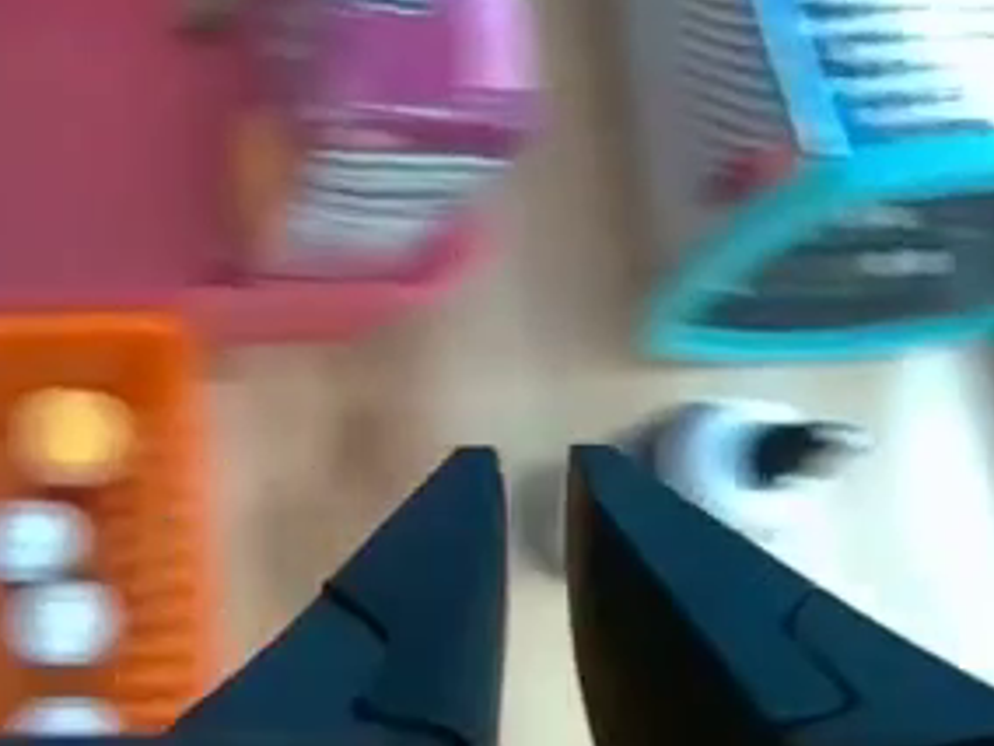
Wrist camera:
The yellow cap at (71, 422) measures 1 inch across.
